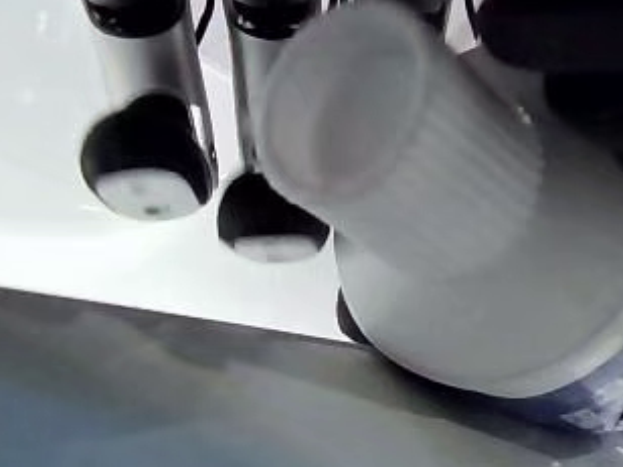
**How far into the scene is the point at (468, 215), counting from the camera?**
It's roughly 0.076m from the lens.

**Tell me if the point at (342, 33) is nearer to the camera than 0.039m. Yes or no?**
no

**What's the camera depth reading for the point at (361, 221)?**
Depth: 0.076m.

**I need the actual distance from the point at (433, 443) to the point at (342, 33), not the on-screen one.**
0.056m

